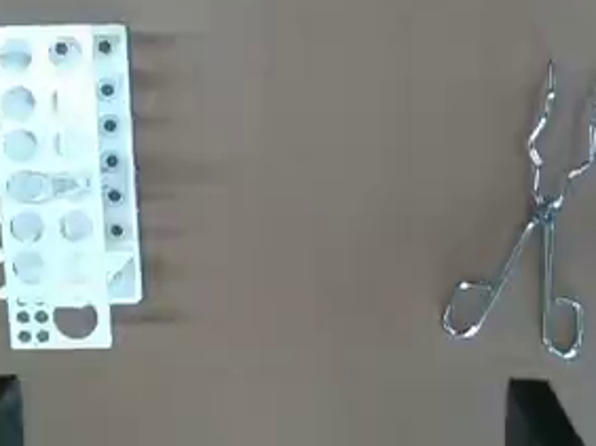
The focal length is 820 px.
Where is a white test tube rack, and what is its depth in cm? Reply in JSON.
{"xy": [60, 187], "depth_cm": 55.7}
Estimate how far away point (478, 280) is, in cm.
65.0
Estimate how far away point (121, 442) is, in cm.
67.3
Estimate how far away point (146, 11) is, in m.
0.629
